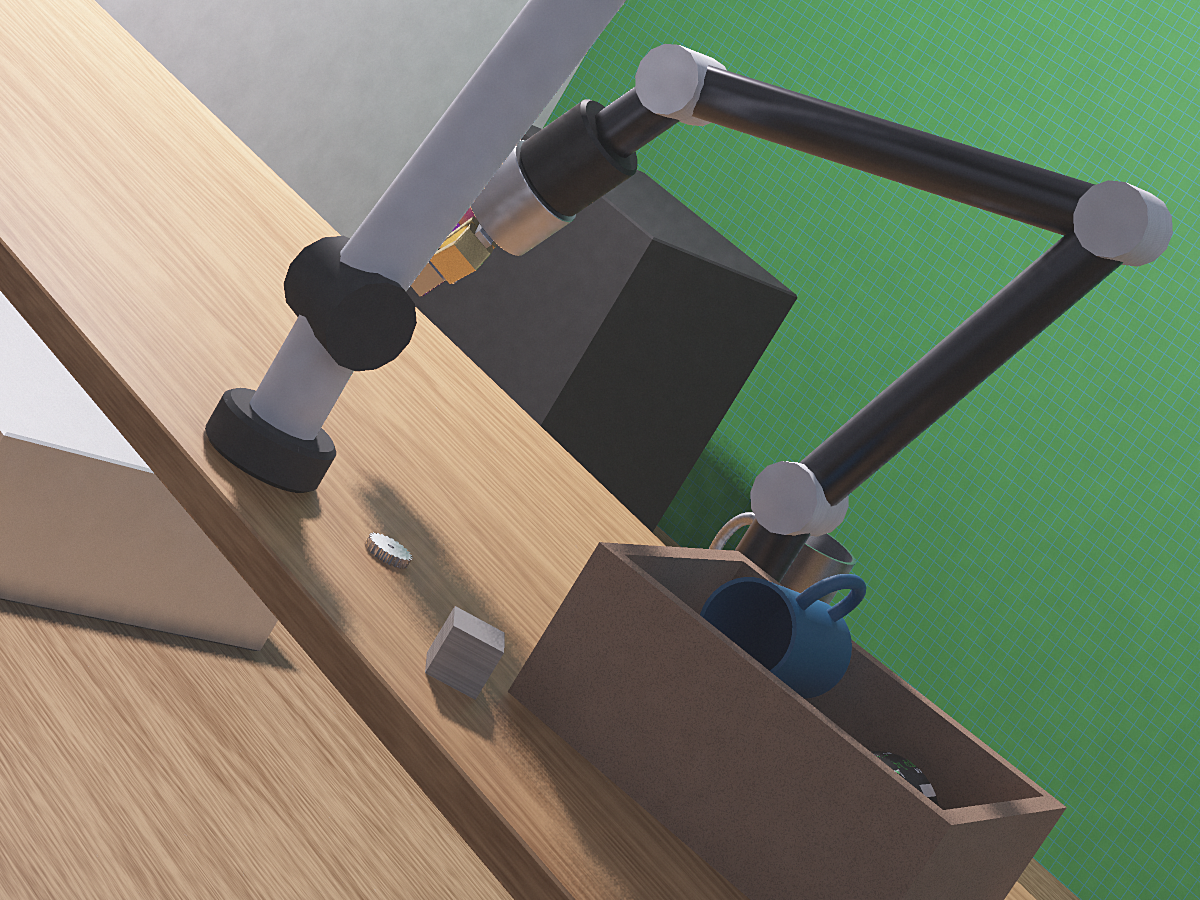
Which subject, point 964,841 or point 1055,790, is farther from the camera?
point 1055,790

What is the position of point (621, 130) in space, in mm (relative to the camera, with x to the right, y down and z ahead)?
(16, -241, 2042)

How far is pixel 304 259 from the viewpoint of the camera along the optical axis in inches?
74.87

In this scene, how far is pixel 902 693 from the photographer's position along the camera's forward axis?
6.063 feet

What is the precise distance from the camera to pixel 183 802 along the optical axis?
11.093ft

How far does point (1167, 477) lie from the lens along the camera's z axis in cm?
507.7

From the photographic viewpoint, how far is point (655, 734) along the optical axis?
1.730 meters

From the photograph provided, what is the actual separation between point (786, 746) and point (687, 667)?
8.5cm

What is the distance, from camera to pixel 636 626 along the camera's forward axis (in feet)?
5.713

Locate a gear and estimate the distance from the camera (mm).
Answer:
[388, 550], 1887 mm

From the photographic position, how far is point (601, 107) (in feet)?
6.822

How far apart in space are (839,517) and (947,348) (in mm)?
159

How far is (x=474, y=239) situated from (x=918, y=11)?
366.9 centimetres

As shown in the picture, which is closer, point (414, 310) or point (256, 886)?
point (414, 310)

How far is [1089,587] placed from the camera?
16.865ft

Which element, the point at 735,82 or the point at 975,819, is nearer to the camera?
the point at 975,819

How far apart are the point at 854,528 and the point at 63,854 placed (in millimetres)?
2662

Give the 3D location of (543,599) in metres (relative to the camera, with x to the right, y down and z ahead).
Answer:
(-0.042, 0.111, 2.005)
